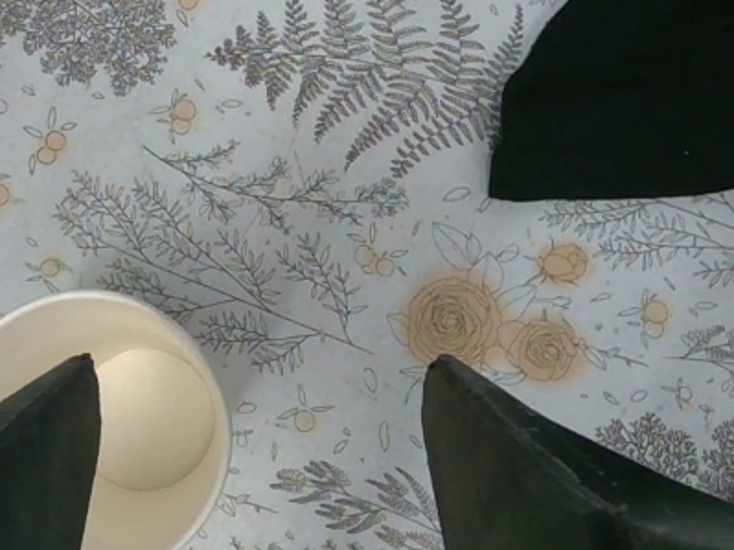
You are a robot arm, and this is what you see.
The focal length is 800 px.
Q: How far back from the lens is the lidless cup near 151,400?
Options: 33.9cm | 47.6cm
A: 33.9cm
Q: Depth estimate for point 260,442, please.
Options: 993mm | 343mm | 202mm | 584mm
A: 343mm
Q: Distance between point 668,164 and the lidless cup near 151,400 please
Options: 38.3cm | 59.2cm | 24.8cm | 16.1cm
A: 24.8cm
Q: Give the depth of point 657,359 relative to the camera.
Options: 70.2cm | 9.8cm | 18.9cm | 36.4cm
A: 36.4cm
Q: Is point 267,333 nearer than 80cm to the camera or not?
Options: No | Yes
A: Yes
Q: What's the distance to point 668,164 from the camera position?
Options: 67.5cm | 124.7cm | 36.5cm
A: 36.5cm
